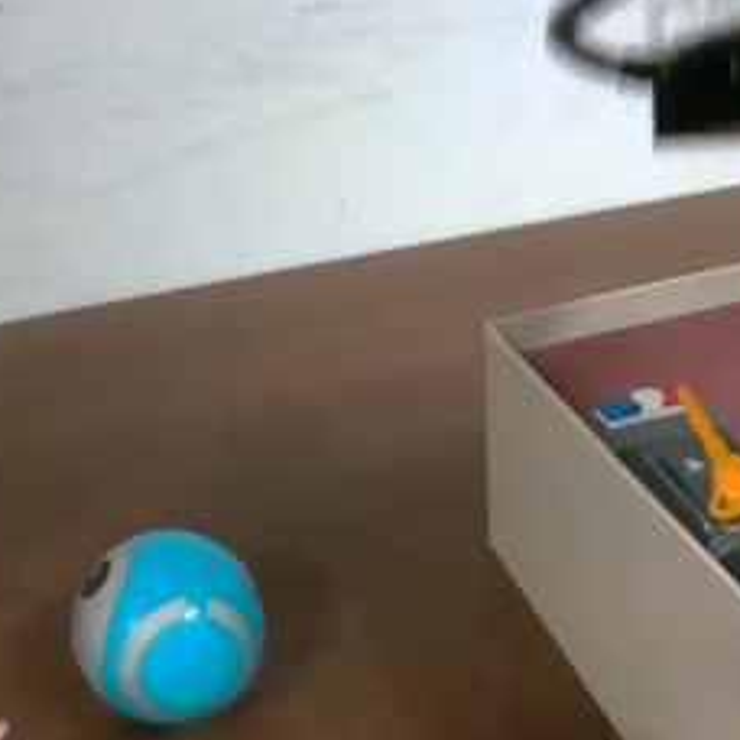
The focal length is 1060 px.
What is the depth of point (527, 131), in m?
0.623
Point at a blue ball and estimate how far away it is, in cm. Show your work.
Location: (167, 602)
Endpoints: (73, 628), (264, 628)
Size in pixels = 264 - 73 = 191 px
True size ≈ 5.7 cm
Distance from the camera = focal length · true size / size in pixels = 1060 · 5.7 / 191 = 31.6 cm
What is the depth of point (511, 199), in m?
0.643
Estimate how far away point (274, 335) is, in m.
0.564
